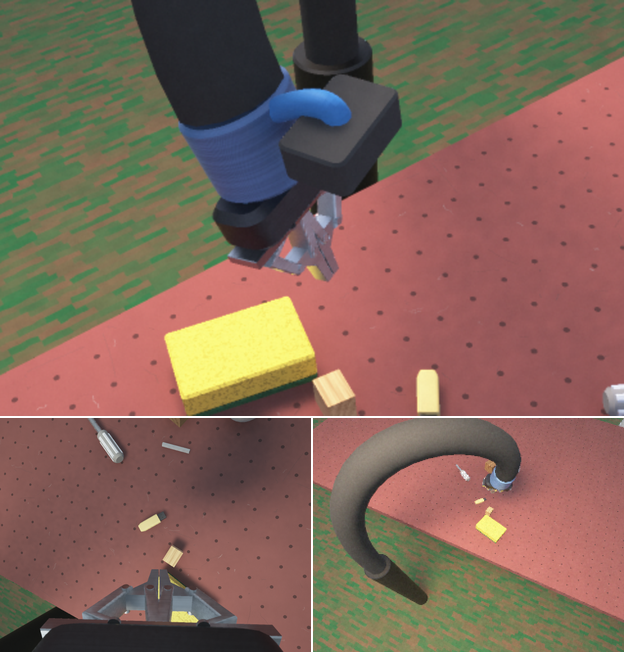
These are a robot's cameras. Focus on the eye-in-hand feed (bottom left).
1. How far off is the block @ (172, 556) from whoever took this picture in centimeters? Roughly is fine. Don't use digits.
Twenty-three centimetres.
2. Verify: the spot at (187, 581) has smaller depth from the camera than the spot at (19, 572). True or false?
True.
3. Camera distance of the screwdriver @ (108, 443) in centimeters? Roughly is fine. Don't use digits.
Twenty-five centimetres.
